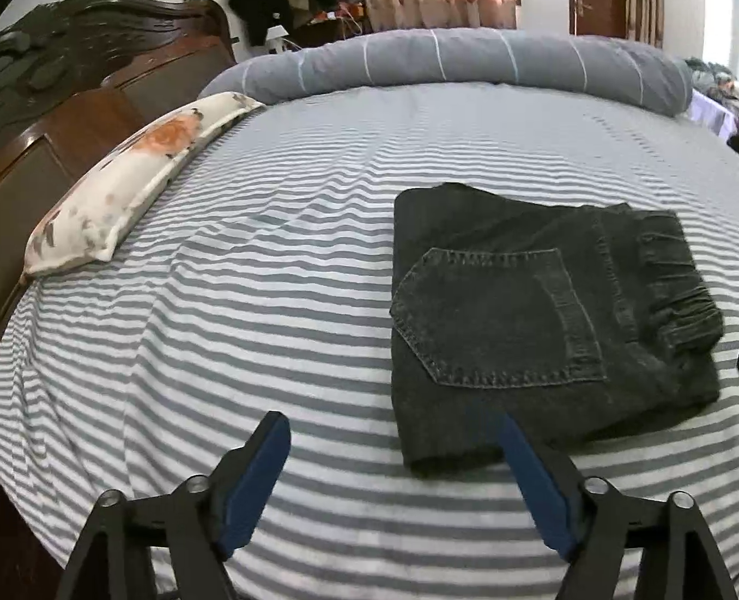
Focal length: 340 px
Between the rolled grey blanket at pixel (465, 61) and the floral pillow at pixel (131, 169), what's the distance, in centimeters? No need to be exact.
Best guess: 81 centimeters.
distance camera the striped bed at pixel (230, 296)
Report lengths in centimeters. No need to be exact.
Roughly 28 centimeters from the viewpoint.
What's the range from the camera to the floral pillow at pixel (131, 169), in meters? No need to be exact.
The floral pillow at pixel (131, 169) sits about 0.45 meters away.
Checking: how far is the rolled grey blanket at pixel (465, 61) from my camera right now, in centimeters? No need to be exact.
Looks like 69 centimeters.
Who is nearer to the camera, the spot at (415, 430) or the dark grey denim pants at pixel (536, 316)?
Pretty sure it's the spot at (415, 430).
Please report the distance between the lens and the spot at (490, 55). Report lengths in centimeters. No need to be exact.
66 centimeters from the camera.
